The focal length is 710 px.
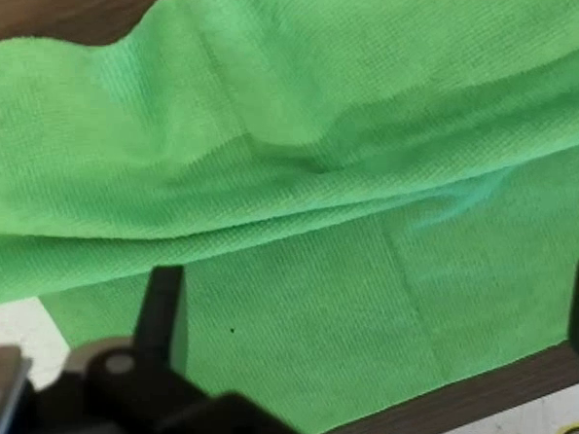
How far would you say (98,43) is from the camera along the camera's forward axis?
26.0 cm

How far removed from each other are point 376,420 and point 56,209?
0.615ft

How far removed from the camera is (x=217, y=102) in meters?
0.27

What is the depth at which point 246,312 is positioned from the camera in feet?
1.03

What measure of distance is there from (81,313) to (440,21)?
19.2 cm

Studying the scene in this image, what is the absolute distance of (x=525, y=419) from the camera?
0.40 meters

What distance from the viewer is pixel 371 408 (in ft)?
1.13

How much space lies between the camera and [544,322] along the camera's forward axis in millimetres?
331

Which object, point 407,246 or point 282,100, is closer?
point 282,100

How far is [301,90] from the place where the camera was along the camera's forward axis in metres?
0.27

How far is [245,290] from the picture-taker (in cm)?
30.8

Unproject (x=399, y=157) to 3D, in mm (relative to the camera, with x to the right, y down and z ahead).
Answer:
(43, -24, 282)

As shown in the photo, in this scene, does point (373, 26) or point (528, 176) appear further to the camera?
point (528, 176)

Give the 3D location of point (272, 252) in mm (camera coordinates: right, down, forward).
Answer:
(-7, 15, 300)

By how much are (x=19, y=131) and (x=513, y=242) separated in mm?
207

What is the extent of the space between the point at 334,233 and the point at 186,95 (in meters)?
0.08

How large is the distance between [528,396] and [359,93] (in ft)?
0.61

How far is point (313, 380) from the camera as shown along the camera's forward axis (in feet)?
1.09

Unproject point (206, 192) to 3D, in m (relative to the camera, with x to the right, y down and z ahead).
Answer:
(-0.033, -0.010, 0.286)

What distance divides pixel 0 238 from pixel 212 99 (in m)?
0.11
